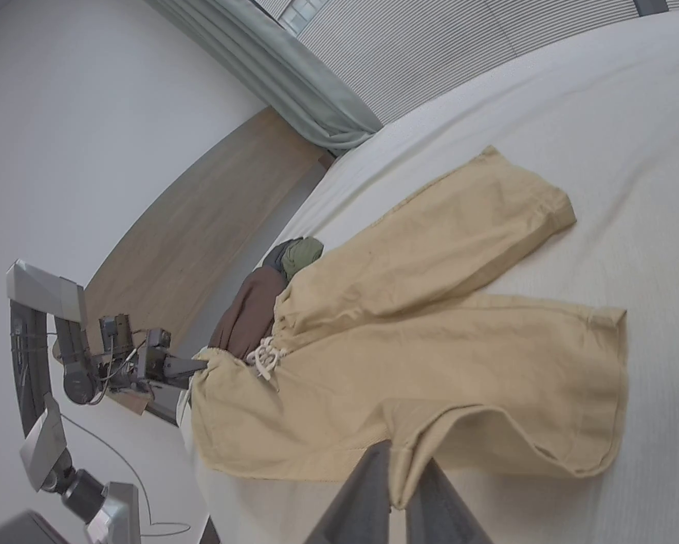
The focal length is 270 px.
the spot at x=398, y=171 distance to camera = 23 inches
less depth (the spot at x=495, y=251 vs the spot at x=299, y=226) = the spot at x=495, y=251
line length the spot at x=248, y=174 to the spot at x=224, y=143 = 7 inches
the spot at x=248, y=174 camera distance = 47 inches
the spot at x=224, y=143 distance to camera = 45 inches
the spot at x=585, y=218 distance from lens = 6 inches
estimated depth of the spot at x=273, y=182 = 49 inches
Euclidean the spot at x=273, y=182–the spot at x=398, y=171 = 32 inches
